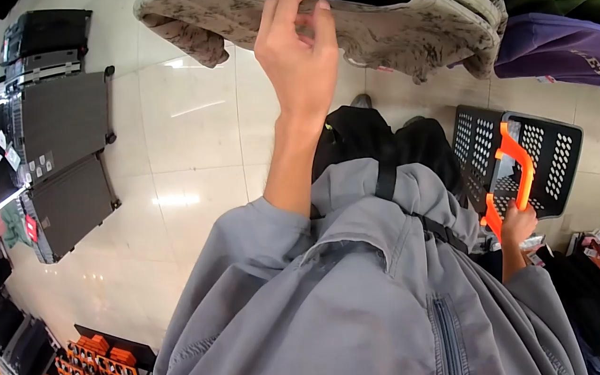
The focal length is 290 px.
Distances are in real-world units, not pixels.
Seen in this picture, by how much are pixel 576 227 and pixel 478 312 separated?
209.8cm

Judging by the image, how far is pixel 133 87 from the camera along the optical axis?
53.06 inches

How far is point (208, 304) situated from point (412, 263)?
0.207m

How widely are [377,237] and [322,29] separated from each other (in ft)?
0.647

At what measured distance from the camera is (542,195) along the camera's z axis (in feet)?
2.931

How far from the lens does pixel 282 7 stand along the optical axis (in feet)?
0.683

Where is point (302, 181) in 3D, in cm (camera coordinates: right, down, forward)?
(0.2, -0.6, 29.3)

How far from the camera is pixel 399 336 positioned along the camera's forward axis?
19.8 centimetres

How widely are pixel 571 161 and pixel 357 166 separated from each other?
3.297 feet

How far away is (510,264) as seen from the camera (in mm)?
416

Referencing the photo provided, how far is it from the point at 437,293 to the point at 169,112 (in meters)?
1.455

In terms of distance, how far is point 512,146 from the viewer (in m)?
0.548

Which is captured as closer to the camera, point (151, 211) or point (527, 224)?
point (527, 224)

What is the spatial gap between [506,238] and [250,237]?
0.485 metres

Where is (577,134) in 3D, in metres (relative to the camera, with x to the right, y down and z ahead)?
(0.979, -0.239, 0.682)

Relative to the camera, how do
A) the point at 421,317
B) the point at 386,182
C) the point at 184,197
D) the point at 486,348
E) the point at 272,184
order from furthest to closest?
the point at 184,197, the point at 386,182, the point at 272,184, the point at 421,317, the point at 486,348

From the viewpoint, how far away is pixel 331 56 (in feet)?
0.751

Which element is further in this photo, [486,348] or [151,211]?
[151,211]

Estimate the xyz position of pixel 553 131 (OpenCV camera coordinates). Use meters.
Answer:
(0.991, -0.268, 0.828)

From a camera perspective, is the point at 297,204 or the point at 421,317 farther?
the point at 297,204

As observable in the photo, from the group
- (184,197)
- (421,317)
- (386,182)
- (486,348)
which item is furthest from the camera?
(184,197)

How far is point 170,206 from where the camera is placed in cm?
157.8

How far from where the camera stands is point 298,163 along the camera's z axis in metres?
0.279
